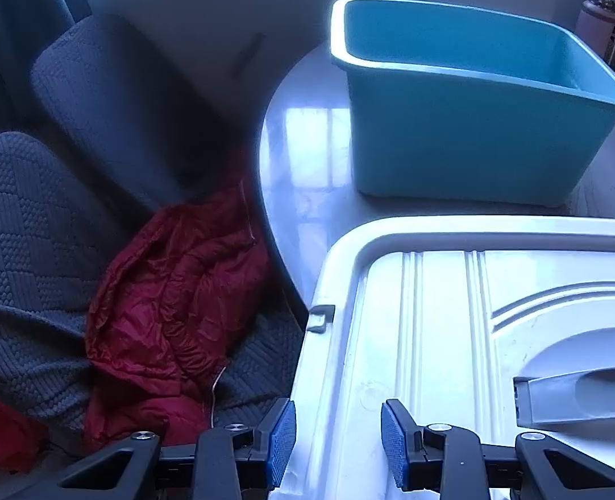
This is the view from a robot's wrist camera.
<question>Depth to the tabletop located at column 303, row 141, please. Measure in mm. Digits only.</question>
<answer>575</answer>
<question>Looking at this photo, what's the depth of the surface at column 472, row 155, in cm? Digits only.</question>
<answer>41.6</answer>
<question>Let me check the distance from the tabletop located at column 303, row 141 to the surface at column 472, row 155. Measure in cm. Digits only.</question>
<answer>24.3</answer>
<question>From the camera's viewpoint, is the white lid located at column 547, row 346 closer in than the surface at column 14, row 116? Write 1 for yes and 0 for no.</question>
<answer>1</answer>
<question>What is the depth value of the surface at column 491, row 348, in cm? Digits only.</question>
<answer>16.3</answer>
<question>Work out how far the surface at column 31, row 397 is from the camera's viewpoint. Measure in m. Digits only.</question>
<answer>0.494</answer>
